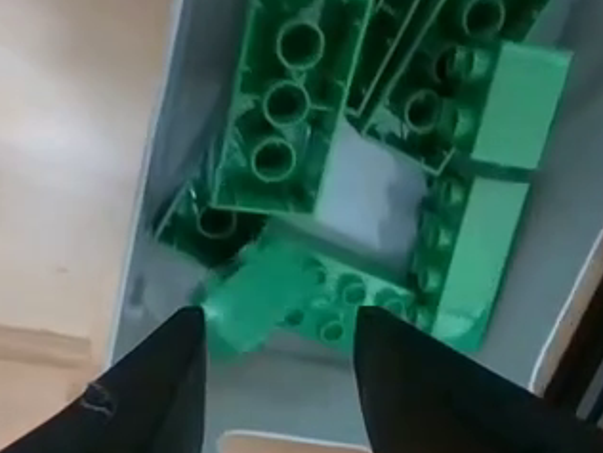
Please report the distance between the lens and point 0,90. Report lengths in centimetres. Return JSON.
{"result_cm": 20.0}
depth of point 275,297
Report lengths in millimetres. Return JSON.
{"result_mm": 197}
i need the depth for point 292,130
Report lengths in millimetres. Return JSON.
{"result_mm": 179}
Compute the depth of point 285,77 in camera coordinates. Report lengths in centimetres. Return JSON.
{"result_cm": 16.9}
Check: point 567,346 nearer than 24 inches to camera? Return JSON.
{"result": true}
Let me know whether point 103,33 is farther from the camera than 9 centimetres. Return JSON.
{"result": true}
